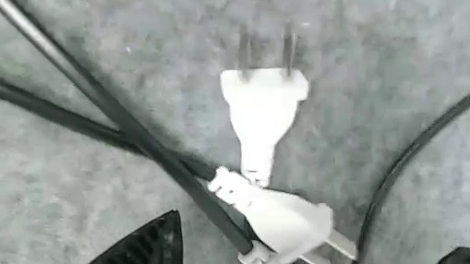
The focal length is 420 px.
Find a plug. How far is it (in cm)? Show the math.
Pixel: (264, 98)
Edges: (264, 68), (269, 178)
Size in the image = √((269 - 264)² + (178 - 68)²) = 110 px
Actual size ≈ 3.5 cm
Depth = focal length × actual size / size in the image = 420 × 3.5 / 110 = 13.4 cm
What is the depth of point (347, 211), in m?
0.143
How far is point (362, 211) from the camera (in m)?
0.143
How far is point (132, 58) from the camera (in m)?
0.115
